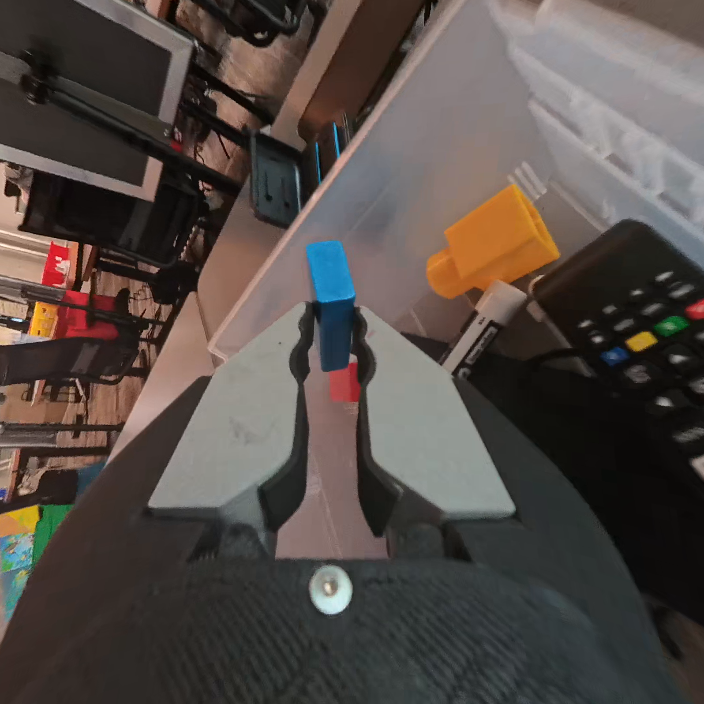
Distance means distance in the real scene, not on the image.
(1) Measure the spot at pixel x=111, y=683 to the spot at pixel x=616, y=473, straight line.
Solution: 17.1 centimetres
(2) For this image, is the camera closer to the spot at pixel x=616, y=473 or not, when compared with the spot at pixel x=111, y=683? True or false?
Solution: false
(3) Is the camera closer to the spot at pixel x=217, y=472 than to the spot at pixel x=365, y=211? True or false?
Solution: true
